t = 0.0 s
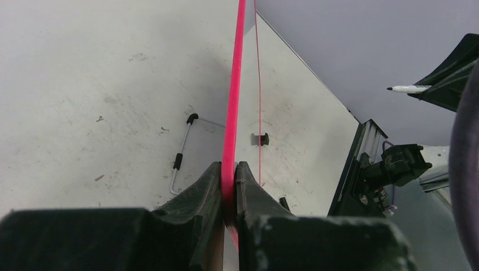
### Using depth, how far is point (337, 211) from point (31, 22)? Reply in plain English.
That's roughly 667 millimetres.

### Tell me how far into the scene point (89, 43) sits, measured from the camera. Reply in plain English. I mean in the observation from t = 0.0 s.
410 millimetres.

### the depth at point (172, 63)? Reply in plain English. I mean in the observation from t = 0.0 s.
I'd say 493 millimetres.

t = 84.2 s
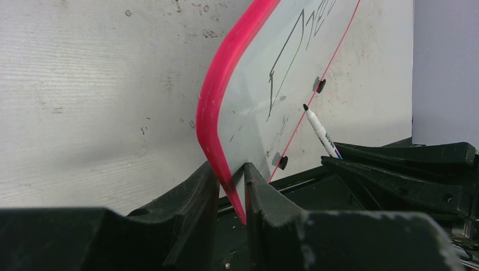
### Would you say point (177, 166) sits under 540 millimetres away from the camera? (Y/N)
Y

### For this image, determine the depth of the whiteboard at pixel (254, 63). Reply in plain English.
96 millimetres from the camera.

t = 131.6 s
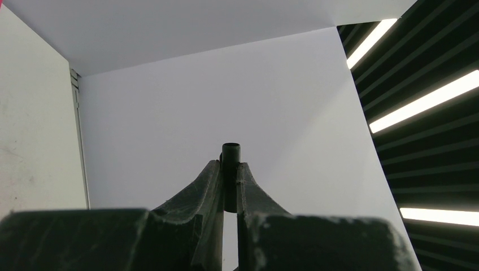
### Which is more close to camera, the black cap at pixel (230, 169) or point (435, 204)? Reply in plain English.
I'd say the black cap at pixel (230, 169).

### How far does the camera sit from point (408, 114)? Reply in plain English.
Depth: 2120 millimetres.

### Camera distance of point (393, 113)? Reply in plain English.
Estimated at 2261 millimetres.

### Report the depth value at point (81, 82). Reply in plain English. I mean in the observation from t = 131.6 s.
It's roughly 819 millimetres from the lens.

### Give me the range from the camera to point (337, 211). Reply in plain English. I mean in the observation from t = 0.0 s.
550 millimetres, roughly.

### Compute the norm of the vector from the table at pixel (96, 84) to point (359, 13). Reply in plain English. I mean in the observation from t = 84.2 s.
Somewhere around 526 millimetres.

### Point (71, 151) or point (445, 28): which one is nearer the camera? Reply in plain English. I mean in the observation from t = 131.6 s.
I'd say point (71, 151).

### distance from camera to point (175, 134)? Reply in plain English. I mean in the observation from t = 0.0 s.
Close to 417 millimetres.

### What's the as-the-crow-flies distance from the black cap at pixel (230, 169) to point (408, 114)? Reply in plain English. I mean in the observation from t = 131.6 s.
About 2495 millimetres.

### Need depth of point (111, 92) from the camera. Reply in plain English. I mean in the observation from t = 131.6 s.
It's about 816 millimetres away.

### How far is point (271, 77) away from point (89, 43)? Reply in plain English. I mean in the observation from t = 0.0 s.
About 432 millimetres apart.

